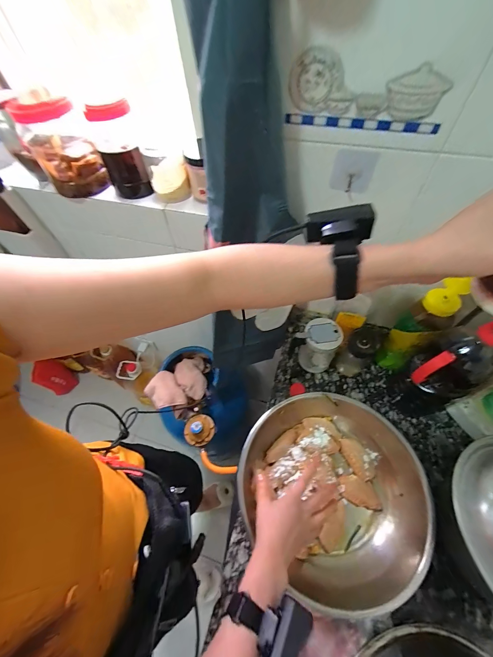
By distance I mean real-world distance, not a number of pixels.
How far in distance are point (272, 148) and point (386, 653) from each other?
0.73m

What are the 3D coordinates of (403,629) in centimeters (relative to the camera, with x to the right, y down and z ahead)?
(23.2, 44.4, 38.8)

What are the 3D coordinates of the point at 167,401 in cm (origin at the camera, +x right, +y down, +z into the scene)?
(-22.0, 20.4, 72.9)

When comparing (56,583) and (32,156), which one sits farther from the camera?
(32,156)

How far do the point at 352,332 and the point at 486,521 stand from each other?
0.35 meters

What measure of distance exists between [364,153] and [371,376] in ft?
1.53

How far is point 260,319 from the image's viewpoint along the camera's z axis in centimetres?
64.7

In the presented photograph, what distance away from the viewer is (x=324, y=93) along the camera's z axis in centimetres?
33.3

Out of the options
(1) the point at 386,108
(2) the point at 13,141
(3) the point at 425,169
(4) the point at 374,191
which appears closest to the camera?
(1) the point at 386,108

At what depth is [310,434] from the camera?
1.749ft

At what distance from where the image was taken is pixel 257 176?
36.2 cm

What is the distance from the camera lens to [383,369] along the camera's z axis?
2.115 feet

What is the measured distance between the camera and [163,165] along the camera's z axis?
509mm

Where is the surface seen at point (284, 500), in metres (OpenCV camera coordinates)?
(0.059, 0.270, 0.413)

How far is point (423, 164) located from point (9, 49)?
0.92 m

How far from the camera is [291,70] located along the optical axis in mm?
326

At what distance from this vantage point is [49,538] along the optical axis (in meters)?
0.20

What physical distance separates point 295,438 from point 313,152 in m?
0.51

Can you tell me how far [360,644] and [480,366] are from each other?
0.44 m

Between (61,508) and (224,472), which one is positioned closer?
(61,508)

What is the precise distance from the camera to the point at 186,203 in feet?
1.86

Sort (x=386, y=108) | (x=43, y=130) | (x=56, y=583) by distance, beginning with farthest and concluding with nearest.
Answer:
(x=43, y=130)
(x=386, y=108)
(x=56, y=583)

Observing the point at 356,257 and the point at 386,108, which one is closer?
the point at 356,257
